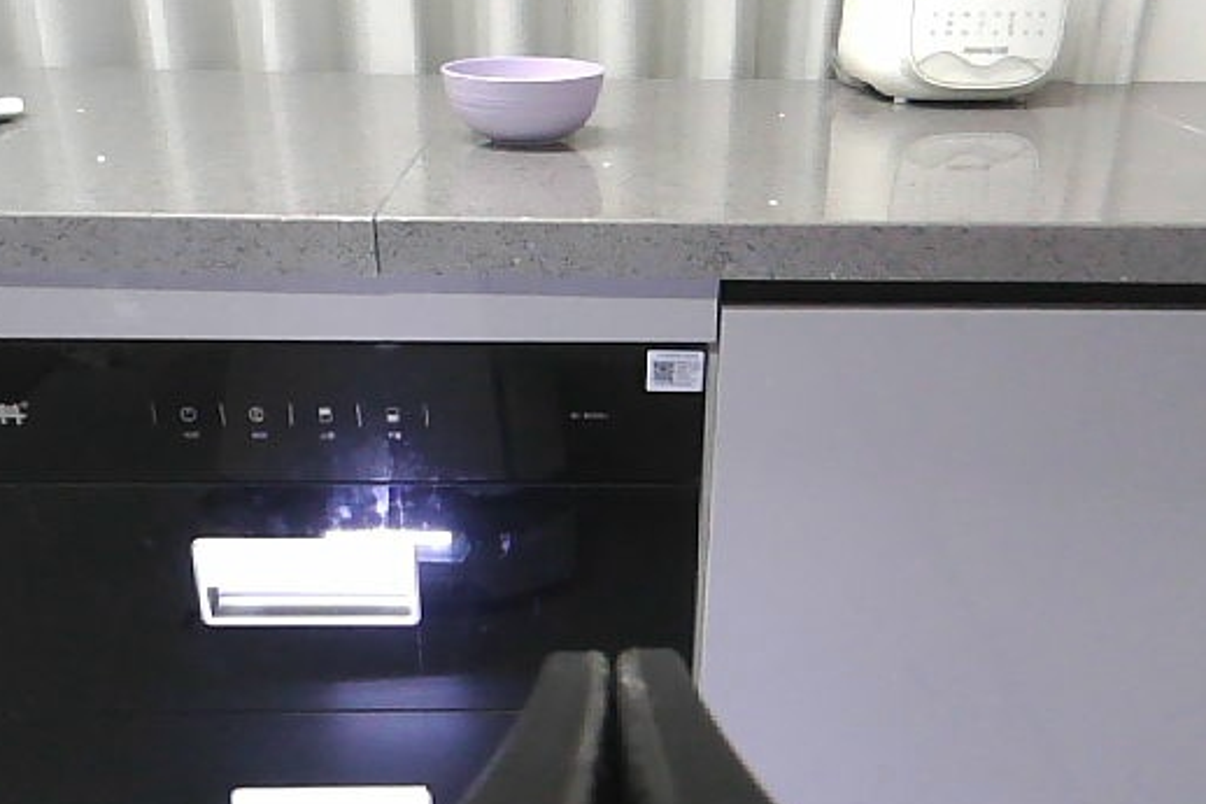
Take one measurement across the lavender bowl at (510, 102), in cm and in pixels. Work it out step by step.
Physical size ≈ 11.8 cm
Edge pixels: (450, 102), (597, 102)
Apparent size = 597 - 450 = 147 px
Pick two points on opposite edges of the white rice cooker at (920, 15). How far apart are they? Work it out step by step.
Physical size ≈ 22.7 cm
Edge pixels: (841, 15), (1067, 15)
Apparent size = 1067 - 841 = 226 px
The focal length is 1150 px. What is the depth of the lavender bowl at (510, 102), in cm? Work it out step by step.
Depth = focal length · physical size / apparent size = 1150 · 11.8 / 147 = 92.3 cm
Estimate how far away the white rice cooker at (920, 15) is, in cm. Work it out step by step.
Depth = focal length · physical size / apparent size = 1150 · 22.7 / 226 = 115.5 cm
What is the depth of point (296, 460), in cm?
82.9
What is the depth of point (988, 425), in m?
0.819
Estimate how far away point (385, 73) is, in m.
1.308
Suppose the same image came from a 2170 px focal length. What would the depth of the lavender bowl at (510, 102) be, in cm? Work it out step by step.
Depth = focal length · physical size / apparent size = 2170 · 11.8 / 147 = 174.2 cm
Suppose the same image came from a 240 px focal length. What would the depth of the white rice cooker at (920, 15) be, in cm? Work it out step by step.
Depth = focal length · physical size / apparent size = 240 · 22.7 / 226 = 24.1 cm
